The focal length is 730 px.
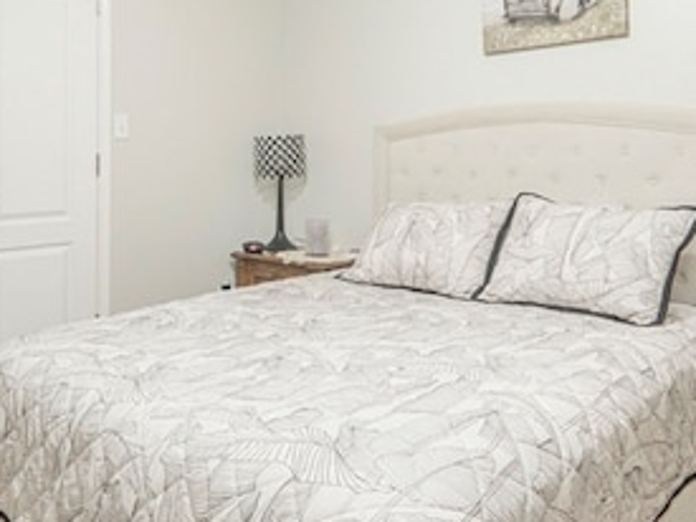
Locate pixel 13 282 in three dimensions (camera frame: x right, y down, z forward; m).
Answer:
(-1.41, 0.08, 3.02)

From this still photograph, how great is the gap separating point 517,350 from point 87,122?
2163mm

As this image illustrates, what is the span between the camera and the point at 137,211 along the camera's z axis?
344cm

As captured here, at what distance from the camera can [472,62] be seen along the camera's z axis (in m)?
3.30

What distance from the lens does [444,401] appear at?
61.6 inches

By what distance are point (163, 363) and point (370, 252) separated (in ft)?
4.39

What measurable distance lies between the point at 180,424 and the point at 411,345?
770 millimetres

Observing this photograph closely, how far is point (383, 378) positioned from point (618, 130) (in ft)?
5.50

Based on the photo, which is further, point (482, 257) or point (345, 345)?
point (482, 257)

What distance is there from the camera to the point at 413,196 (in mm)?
3485

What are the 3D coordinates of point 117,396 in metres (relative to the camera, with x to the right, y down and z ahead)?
(-0.49, 0.28, 1.57)

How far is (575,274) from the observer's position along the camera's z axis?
246cm

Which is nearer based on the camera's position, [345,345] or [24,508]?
[24,508]

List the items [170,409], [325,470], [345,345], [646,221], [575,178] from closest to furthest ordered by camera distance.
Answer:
[325,470]
[170,409]
[345,345]
[646,221]
[575,178]

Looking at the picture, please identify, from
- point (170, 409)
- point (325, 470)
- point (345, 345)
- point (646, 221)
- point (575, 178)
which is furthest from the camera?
point (575, 178)

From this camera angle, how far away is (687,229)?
246cm

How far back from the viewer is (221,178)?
12.6 feet

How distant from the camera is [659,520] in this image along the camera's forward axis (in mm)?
1864

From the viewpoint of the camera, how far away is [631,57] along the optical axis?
2875mm

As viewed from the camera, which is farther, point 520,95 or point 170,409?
point 520,95

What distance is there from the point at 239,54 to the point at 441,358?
2494 millimetres

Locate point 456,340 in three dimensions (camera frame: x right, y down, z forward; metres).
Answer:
(0.29, 0.21, 2.09)

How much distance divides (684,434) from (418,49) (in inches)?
83.7
